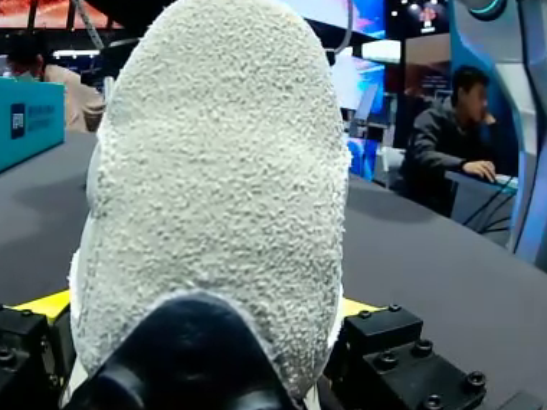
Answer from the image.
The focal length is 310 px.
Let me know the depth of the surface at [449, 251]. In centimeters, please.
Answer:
27.1
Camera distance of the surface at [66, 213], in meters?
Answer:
0.233
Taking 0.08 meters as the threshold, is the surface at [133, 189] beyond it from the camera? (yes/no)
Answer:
No.
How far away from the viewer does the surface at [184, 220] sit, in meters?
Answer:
0.059
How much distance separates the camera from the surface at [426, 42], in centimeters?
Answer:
353.0
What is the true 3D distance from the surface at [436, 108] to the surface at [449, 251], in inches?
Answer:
52.9
